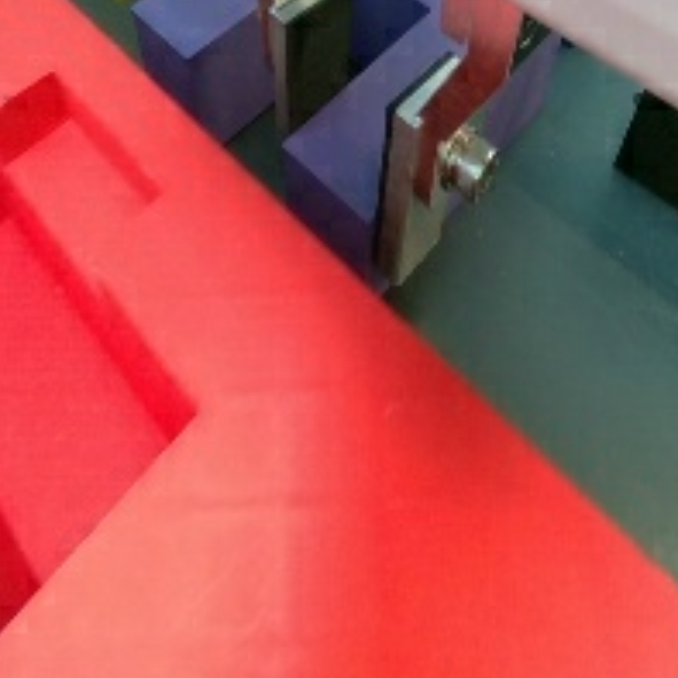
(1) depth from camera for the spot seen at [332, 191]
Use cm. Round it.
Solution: 14
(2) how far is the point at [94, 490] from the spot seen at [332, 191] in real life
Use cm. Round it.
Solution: 8
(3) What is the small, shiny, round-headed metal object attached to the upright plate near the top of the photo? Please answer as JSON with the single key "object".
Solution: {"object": "screw"}
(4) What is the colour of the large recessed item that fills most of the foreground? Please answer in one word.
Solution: Red
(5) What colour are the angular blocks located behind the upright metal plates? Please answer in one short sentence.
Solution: The blocks are purple.
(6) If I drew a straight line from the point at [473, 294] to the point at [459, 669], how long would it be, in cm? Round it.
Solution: 10
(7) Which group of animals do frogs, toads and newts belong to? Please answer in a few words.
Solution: They are amphibians
